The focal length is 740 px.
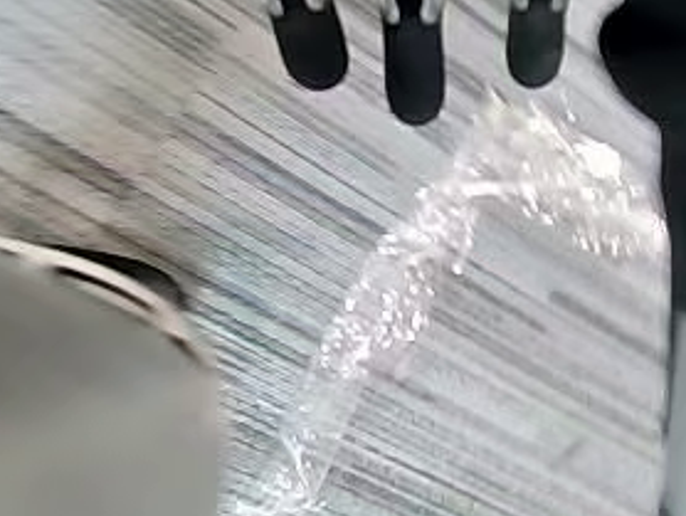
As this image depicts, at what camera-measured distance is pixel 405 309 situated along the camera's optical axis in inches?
23.68

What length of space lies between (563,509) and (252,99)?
42.9 centimetres

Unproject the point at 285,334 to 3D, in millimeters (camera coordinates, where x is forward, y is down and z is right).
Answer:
(581, 56, -41)

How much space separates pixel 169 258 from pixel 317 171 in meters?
0.12

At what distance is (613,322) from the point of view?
2.111 ft

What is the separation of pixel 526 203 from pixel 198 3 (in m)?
0.30

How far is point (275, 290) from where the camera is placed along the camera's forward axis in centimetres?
57.9

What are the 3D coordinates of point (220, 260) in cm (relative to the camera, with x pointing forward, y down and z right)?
(57.0, 0.1, -8.5)

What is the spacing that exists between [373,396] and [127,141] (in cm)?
25.9

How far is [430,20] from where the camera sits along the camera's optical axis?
160 millimetres

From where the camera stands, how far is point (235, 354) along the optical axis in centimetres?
57.4

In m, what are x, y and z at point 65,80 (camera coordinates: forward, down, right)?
(0.547, -0.121, -0.182)

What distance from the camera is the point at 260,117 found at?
57.4 cm

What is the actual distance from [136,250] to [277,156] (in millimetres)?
118

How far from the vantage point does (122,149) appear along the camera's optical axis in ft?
1.82

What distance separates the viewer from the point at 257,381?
577 millimetres

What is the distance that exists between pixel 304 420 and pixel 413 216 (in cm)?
17.9

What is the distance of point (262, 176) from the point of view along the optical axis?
22.65 inches
